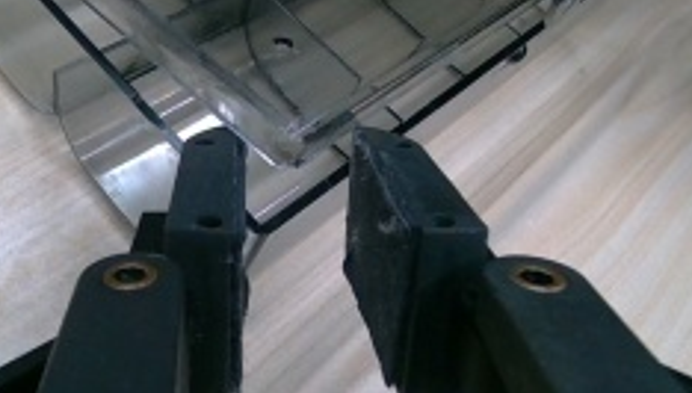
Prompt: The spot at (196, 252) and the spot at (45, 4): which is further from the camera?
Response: the spot at (45, 4)

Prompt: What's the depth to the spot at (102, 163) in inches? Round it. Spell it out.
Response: six inches

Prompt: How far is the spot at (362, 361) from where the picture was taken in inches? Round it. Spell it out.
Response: six inches

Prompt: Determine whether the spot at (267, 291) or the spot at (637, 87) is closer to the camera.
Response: the spot at (267, 291)

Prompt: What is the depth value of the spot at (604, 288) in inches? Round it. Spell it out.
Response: eight inches

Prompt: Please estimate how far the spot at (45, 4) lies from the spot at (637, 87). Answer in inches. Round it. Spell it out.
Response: eight inches

